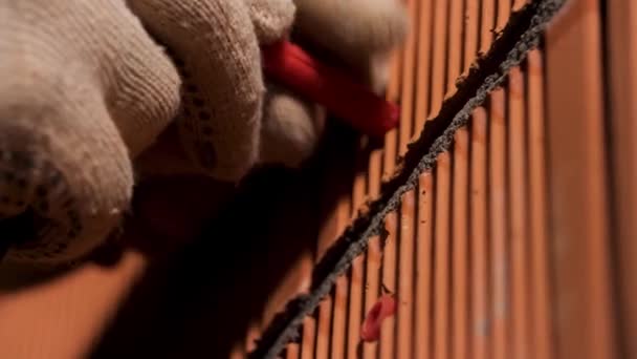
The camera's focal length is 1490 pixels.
At what distance from the camera does the surface at (x=403, y=146) appear? (in cm) Return JSON.
Answer:
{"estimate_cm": 40.8}
Identify whichever of the surface at (x=589, y=209) and the red wall plug near (x=329, y=88) lies farther from the camera. Return JSON.
Answer:
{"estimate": "red wall plug near (x=329, y=88)"}
Depth of the surface at (x=146, y=48) from the viewer? (in cm) Return JSON.
Answer:
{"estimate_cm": 33.2}
Estimate the real-world distance between the red wall plug near (x=329, y=88) and the surface at (x=146, y=48). (in cm) Return JSON.
Answer:
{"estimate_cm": 8.6}
Straight-line distance, the surface at (x=403, y=146) to the surface at (x=589, y=209)? (in cm) Return JSON.
Answer:
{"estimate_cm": 8.2}
camera to the surface at (x=214, y=266) distance pls
(in cm) Return JSON.
Answer:
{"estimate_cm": 47.3}
